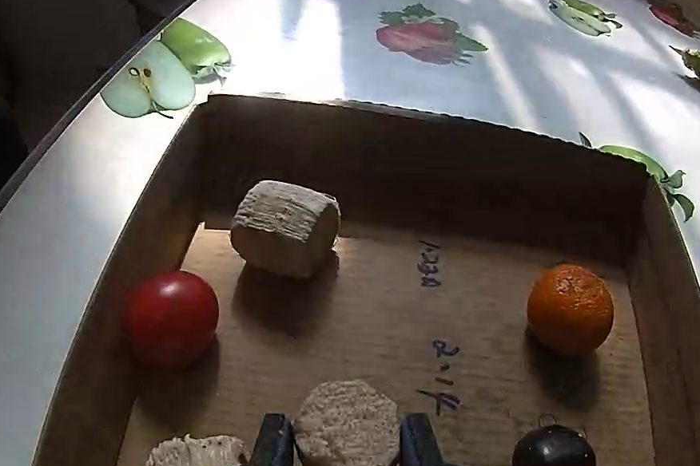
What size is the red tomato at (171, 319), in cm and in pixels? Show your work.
Actual size ~ 3.2 cm
Edge pixels: (171, 271), (171, 369)
Size in pixels = 369 - 271 = 98 px
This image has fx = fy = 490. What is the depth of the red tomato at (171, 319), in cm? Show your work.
Distance = focal length * actual size / size in pixels = 490 * 3.2 / 98 = 16.0 cm
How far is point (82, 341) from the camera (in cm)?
13.0
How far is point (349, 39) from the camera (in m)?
0.286
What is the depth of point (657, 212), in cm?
17.9
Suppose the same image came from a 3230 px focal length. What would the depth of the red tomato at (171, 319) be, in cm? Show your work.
Distance = focal length * actual size / size in pixels = 3230 * 3.2 / 98 = 105.5 cm
